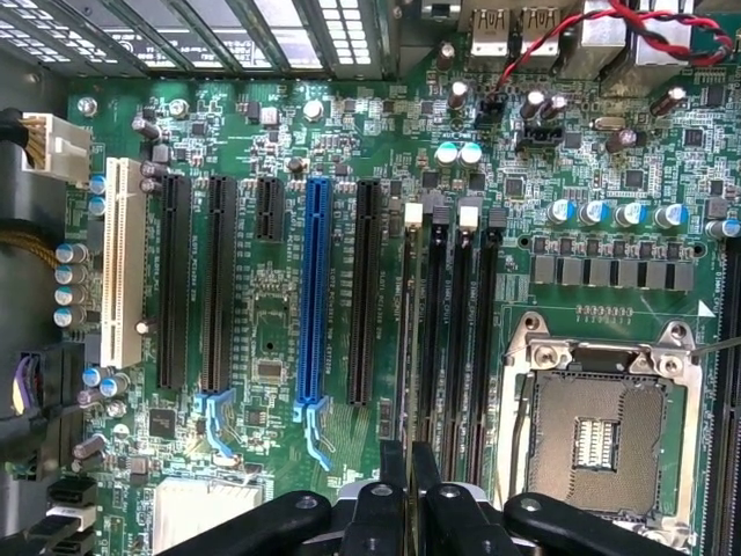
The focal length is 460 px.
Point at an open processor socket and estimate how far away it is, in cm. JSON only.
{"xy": [596, 430], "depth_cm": 18.2}
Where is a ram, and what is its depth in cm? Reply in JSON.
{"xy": [408, 348], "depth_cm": 18.8}
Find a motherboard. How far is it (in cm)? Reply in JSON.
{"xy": [266, 326], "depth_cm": 19.5}
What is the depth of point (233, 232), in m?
0.193
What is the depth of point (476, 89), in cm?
18.2
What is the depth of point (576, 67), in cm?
16.9
